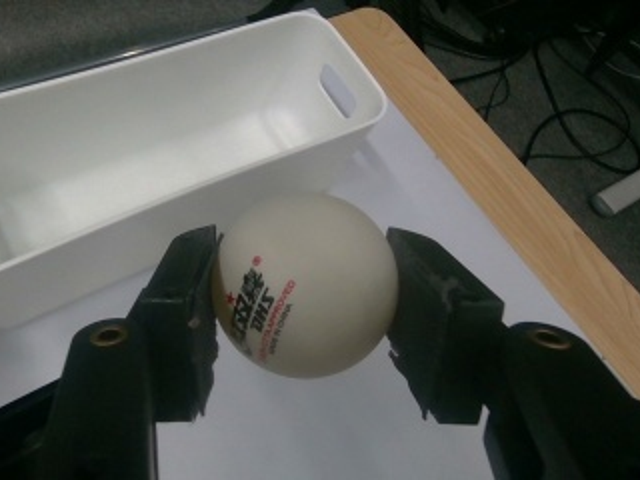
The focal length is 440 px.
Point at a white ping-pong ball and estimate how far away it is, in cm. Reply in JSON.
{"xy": [305, 287], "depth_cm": 7.9}
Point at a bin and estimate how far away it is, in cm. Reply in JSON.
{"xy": [105, 151], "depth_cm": 30.7}
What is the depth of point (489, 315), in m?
0.070
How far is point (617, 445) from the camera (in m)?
0.048
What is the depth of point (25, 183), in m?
0.292
